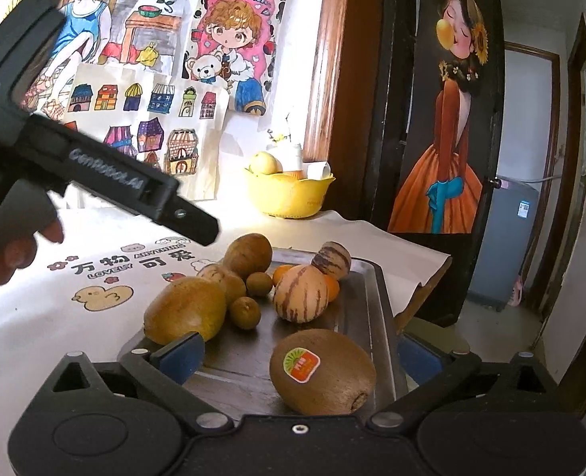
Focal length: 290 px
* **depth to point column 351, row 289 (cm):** 35
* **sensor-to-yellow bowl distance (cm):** 61
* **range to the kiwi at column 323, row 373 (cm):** 15
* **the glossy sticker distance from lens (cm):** 15
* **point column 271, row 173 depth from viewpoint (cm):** 60
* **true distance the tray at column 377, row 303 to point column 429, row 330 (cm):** 55
